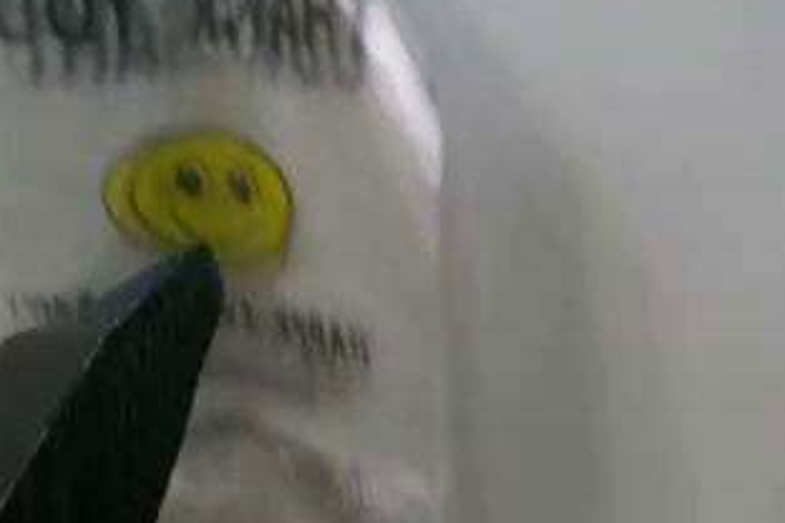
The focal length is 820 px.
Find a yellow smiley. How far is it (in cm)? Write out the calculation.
Location: (205, 187)
Edge pixels: (111, 168), (290, 218)
Apparent size = sqrt((290 - 111)**2 + (218 - 168)**2) = 186 px
Real size ~ 11.5 cm
Depth = focal length * real size / apparent size = 820 * 11.5 / 186 = 50.7 cm
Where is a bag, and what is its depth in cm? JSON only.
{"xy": [159, 56], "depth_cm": 48.0}
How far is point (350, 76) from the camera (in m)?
0.43
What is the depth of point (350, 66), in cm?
42.5
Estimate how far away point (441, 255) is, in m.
0.42
